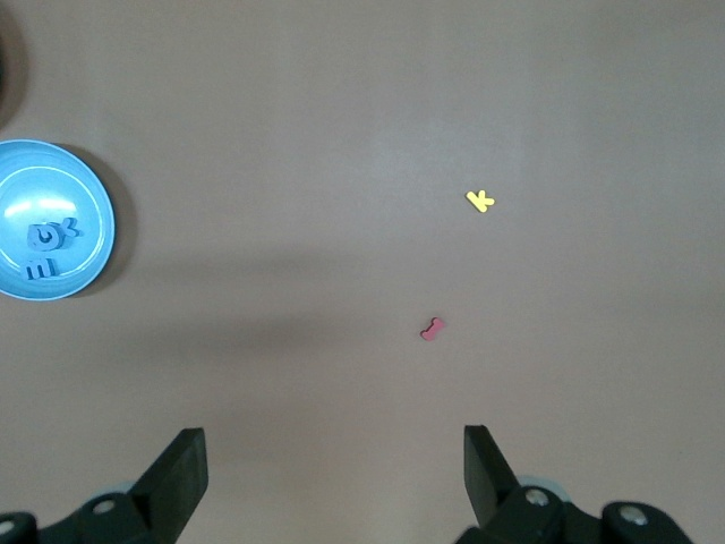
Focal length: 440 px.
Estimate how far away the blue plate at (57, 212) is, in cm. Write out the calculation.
Physical size ≈ 18.8 cm
Edges: (57, 146), (57, 298)
Size in pixels = 298 − 146 = 152 px
Distance = focal length × physical size ÷ size in pixels = 440 × 18.8 ÷ 152 = 54.4 cm
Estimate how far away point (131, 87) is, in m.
0.538
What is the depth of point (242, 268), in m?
0.576
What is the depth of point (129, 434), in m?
0.604
